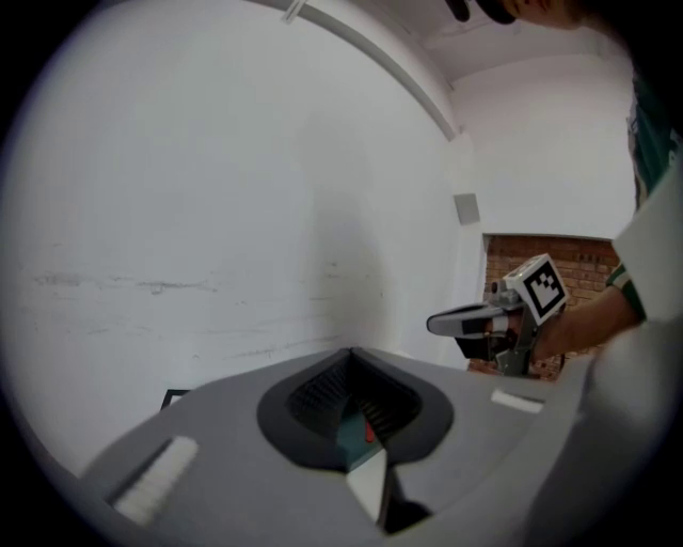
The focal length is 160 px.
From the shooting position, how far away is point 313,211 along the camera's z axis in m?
0.368

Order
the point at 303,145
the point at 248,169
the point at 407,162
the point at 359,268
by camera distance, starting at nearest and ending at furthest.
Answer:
the point at 248,169, the point at 303,145, the point at 359,268, the point at 407,162

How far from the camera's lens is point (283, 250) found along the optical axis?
335 millimetres

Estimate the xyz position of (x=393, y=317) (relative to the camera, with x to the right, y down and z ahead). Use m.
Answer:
(0.191, 0.174, 0.587)

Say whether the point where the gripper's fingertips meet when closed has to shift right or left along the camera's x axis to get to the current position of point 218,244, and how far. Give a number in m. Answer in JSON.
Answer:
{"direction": "left", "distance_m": 0.245}

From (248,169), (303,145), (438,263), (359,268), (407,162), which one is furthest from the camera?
(438,263)

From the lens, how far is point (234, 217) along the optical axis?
26.9 centimetres

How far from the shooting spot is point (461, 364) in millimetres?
944

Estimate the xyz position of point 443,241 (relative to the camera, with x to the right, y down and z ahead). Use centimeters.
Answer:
(56.3, -17.0, 81.2)

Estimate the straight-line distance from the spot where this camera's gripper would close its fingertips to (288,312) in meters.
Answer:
0.280

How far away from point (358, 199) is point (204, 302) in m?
0.454

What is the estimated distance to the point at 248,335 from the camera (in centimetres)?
30.1

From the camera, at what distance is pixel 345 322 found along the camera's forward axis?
1.481 feet

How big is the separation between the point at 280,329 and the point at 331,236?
0.844 feet

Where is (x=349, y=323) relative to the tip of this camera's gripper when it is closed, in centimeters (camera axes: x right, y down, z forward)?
(1.0, 9.7, 35.2)

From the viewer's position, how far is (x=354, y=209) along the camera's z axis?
1.442ft

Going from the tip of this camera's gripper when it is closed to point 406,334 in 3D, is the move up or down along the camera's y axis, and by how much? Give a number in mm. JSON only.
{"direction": "down", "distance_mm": 224}

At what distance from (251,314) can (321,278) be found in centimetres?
18.3

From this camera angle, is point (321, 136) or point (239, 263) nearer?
point (239, 263)

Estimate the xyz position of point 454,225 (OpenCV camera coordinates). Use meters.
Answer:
(0.728, -0.305, 0.914)

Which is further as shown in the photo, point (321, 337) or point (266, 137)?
point (321, 337)

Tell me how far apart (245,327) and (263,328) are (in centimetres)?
3.7

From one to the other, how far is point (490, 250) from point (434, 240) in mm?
690

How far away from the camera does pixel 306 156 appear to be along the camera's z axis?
0.339m

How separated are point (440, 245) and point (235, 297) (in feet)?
3.012

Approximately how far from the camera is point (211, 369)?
25.4 cm
